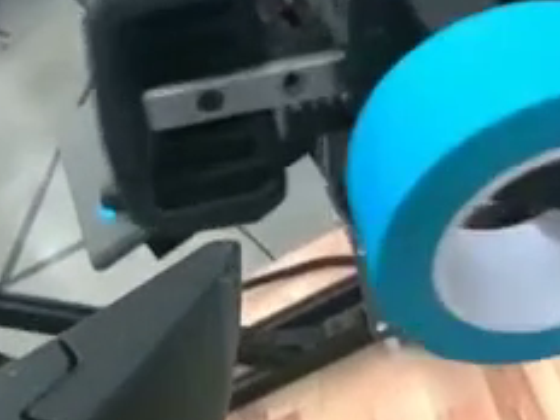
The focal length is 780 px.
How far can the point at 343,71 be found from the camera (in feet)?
0.610

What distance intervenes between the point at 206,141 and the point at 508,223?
0.085 metres

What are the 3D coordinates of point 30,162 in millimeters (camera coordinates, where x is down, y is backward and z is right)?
(-231, -3857, -1178)

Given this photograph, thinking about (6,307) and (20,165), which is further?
(20,165)

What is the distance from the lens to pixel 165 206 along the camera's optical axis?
0.646 feet

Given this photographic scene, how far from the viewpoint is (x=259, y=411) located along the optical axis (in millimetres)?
669

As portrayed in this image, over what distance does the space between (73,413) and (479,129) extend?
6.7cm

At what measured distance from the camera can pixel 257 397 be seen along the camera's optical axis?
0.684m

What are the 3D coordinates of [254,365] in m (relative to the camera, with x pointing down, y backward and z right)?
(0.130, -0.681, -0.019)

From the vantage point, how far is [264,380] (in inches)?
26.76

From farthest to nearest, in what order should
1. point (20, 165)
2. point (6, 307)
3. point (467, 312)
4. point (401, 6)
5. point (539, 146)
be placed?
point (20, 165) → point (6, 307) → point (401, 6) → point (467, 312) → point (539, 146)

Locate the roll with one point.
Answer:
[541, 175]

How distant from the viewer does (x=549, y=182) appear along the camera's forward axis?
5.12 inches

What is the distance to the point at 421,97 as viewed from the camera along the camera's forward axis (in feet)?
0.381

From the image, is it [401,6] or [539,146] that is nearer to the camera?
[539,146]

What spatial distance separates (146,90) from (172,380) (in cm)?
11.6

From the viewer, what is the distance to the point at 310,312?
70.0 cm

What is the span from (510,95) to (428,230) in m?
0.024
